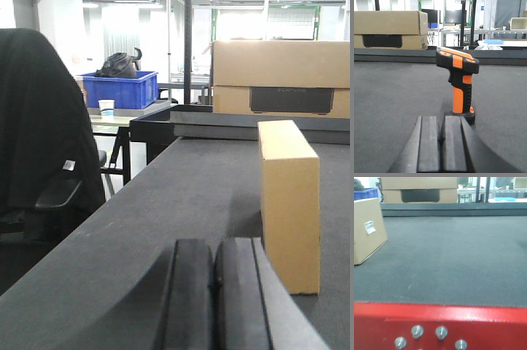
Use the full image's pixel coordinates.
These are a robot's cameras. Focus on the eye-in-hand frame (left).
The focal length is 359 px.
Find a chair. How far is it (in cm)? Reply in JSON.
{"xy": [34, 131], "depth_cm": 108.6}
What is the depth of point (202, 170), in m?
0.818
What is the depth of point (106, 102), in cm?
169.6
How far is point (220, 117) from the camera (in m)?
1.094
